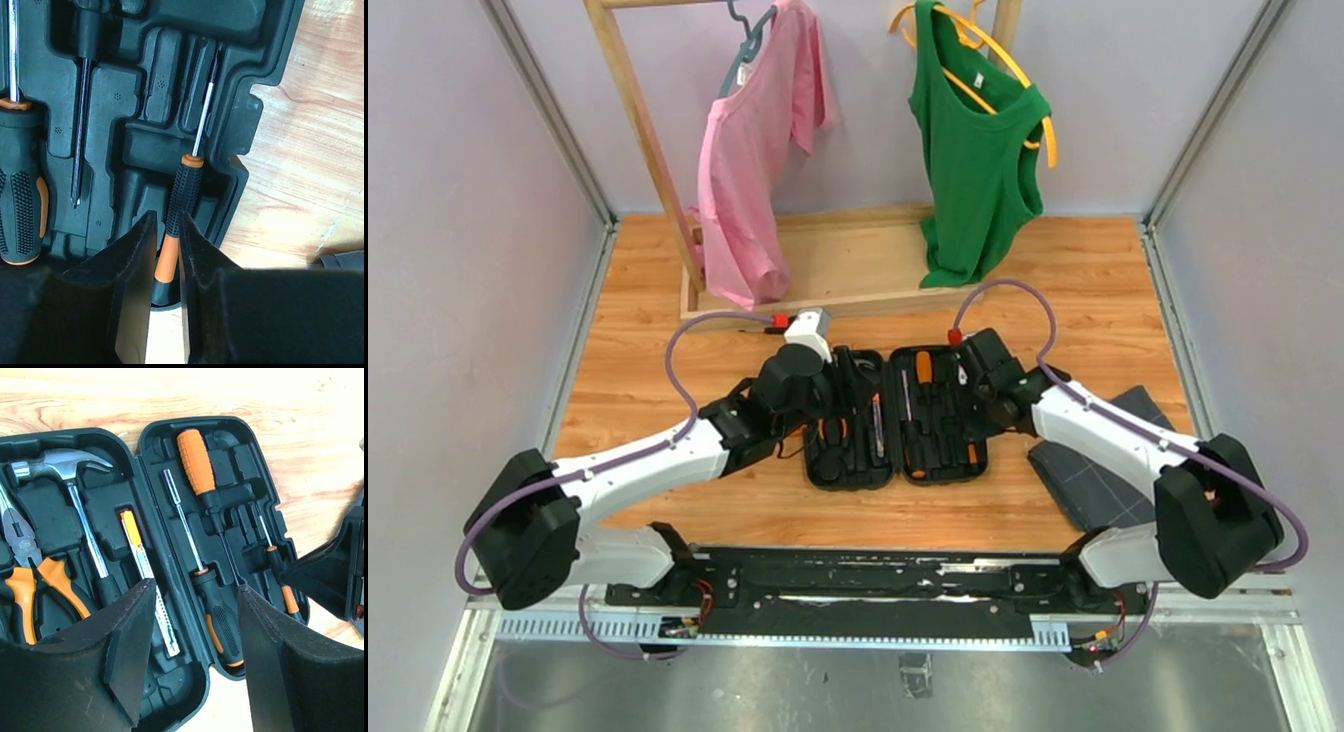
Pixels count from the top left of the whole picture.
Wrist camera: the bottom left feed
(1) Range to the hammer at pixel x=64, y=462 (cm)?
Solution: Somewhere near 23.2cm.
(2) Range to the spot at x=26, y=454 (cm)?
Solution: Somewhere near 22.4cm.
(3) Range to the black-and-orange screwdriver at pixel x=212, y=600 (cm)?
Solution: Somewhere near 27.4cm.
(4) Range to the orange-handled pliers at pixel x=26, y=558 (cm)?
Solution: Somewhere near 21.4cm.
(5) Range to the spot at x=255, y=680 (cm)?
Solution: Somewhere near 9.7cm.
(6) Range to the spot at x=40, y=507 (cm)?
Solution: Somewhere near 21.9cm.
